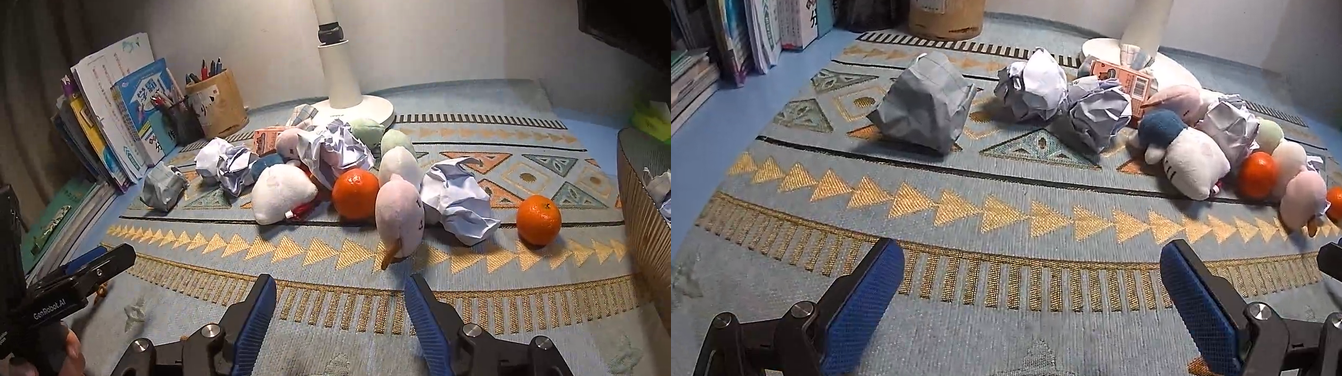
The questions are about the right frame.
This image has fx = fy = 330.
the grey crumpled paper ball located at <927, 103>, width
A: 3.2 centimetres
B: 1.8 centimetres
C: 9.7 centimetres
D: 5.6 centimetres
D
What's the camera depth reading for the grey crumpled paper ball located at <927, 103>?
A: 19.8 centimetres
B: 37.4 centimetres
A
